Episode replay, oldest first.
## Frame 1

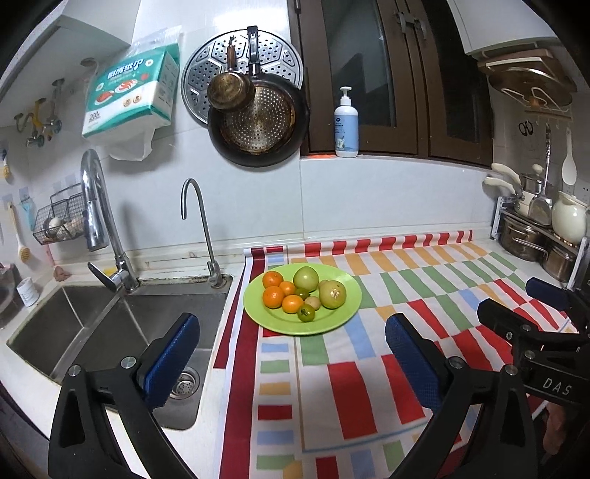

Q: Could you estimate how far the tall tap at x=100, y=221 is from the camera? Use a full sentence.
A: In camera coordinates, the tall tap at x=100, y=221 has a depth of 11.0in.
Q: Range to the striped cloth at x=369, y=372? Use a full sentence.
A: From the lens, the striped cloth at x=369, y=372 is about 10.4in away.
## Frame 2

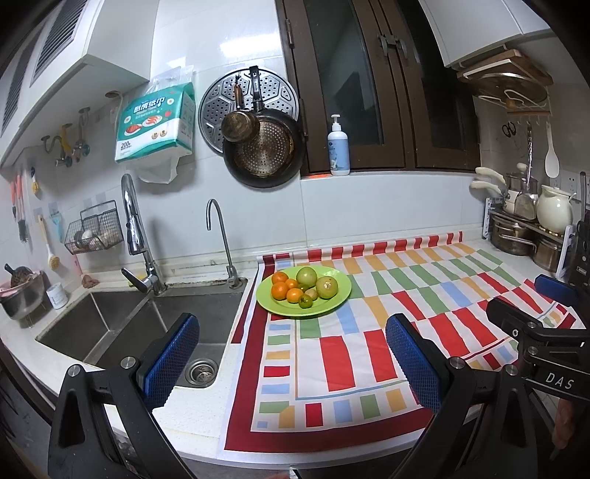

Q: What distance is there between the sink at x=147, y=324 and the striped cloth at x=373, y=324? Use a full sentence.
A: Taking depth into account, the sink at x=147, y=324 and the striped cloth at x=373, y=324 are 21.5in apart.
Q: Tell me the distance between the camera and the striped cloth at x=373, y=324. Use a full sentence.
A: From the lens, the striped cloth at x=373, y=324 is about 15.4in away.
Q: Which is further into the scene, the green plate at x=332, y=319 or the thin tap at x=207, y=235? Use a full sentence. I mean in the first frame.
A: Between the green plate at x=332, y=319 and the thin tap at x=207, y=235, the one lying at greater depth is the thin tap.
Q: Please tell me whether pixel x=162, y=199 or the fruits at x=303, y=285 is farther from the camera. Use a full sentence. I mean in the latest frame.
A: Comparing pixel x=162, y=199 with the fruits at x=303, y=285, the object at greater depth is pixel x=162, y=199.
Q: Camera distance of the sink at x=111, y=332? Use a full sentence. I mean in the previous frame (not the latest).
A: The sink at x=111, y=332 has a depth from the camera of 14.2in.
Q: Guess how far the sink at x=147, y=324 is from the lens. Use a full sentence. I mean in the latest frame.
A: The sink at x=147, y=324 appears at a camera distance of 19.1in.
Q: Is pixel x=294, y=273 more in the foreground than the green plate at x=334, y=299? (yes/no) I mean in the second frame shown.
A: no
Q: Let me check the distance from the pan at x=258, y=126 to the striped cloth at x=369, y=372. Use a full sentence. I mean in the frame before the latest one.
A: In the real scene, the pan at x=258, y=126 and the striped cloth at x=369, y=372 are separated by 19.4in, point to point.
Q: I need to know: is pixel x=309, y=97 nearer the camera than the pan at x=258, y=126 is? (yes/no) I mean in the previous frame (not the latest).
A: no
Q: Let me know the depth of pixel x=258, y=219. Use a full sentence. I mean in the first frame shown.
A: In camera coordinates, pixel x=258, y=219 has a depth of 22.2in.
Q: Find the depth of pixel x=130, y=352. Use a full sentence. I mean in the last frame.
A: By my estimate, pixel x=130, y=352 is 15.1in from the camera.
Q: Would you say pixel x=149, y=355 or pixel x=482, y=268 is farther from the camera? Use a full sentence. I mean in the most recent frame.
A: Of pixel x=149, y=355 and pixel x=482, y=268, the camera is farther from pixel x=482, y=268.
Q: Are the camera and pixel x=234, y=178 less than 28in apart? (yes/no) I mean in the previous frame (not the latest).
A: yes
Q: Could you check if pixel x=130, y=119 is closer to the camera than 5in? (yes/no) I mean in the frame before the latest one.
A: no
